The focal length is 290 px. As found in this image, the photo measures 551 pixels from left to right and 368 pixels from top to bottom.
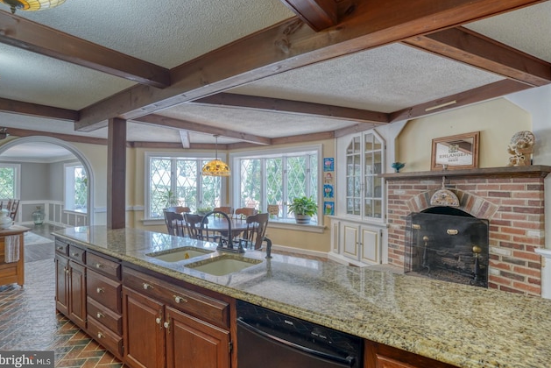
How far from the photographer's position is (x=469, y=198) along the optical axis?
301 centimetres

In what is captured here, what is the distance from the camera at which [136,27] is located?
180 cm

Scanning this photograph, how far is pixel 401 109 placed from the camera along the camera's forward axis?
377 cm

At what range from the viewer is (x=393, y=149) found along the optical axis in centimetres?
403

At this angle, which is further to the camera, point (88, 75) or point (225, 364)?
point (88, 75)

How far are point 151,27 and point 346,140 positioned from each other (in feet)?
12.2

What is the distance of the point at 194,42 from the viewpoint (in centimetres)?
202

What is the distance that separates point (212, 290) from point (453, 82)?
111 inches

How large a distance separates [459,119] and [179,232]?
3.85 metres

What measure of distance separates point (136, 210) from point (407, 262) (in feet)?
17.3

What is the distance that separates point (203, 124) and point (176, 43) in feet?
8.42

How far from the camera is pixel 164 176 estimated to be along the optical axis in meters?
6.44

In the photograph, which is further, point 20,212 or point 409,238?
point 20,212

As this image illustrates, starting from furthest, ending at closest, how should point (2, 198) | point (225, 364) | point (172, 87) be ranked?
point (2, 198) > point (172, 87) > point (225, 364)

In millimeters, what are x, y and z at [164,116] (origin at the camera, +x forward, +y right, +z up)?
(4043, -1531, 923)

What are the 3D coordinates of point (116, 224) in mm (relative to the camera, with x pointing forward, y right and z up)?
(3352, -1819, -465)

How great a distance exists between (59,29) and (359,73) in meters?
2.17

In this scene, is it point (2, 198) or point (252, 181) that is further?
point (2, 198)

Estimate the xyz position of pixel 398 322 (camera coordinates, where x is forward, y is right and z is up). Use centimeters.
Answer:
(104, 43, -49)

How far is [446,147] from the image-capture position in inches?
132

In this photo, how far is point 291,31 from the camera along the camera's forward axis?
5.67ft

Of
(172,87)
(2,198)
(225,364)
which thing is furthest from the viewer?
(2,198)

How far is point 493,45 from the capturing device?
1.96 metres
